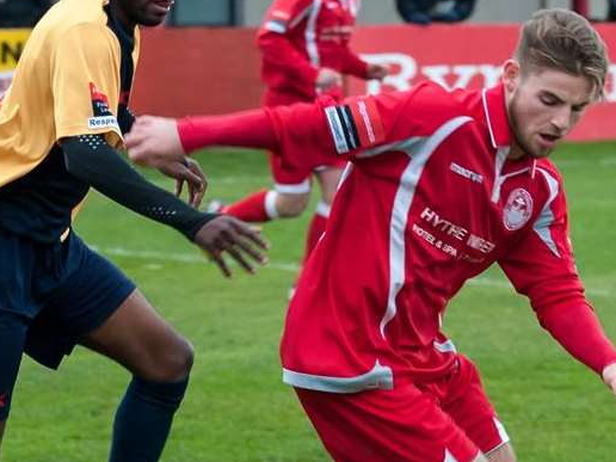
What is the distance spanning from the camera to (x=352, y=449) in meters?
5.47

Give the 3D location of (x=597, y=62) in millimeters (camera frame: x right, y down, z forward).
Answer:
(716, -416, 5226)

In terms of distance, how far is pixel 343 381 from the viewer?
5.36 metres

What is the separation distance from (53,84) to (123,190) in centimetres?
35

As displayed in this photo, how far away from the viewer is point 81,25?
5358 millimetres

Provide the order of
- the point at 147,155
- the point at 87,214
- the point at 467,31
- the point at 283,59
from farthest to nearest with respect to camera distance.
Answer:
1. the point at 467,31
2. the point at 87,214
3. the point at 283,59
4. the point at 147,155

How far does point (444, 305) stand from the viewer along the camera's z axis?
562cm

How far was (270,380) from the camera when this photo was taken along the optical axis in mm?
9432

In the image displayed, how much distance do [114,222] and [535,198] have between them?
32.8ft

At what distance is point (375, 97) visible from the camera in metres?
5.30

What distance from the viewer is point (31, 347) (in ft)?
19.7

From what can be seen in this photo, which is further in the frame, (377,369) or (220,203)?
(220,203)

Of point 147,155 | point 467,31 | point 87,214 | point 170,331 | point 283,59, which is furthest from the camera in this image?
point 467,31

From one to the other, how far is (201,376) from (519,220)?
4.21 metres

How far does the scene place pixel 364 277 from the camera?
538 cm

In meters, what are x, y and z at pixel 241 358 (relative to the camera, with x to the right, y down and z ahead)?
(-0.31, 0.61, 9.96)

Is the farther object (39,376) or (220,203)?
(220,203)

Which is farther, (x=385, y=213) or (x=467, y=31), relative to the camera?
(x=467, y=31)

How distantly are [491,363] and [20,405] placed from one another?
7.50 feet

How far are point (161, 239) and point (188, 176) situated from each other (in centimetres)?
874

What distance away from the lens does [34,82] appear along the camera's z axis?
5.46 metres

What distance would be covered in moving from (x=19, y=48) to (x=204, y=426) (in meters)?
11.6

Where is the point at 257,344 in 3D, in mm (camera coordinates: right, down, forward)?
(-251, 560, 10379)
